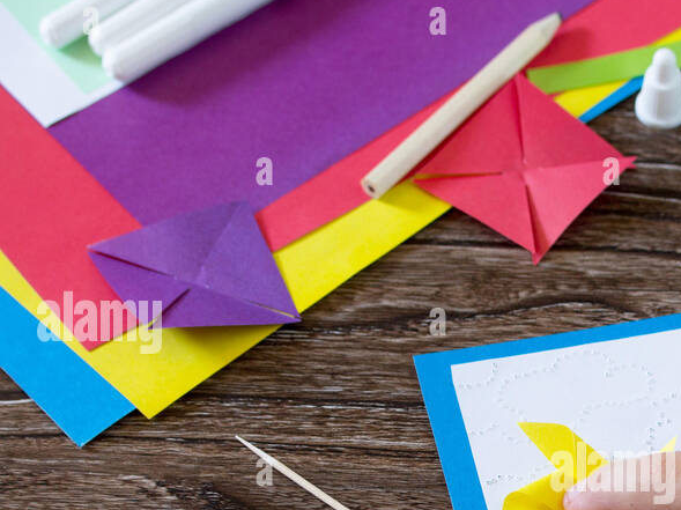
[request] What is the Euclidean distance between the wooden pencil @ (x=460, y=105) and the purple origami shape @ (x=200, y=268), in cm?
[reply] About 10 cm.
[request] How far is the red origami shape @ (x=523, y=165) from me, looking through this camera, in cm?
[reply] About 63 cm.
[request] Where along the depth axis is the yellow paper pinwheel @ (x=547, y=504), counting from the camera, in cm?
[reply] About 57 cm.
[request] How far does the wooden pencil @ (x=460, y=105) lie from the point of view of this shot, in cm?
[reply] About 63 cm.
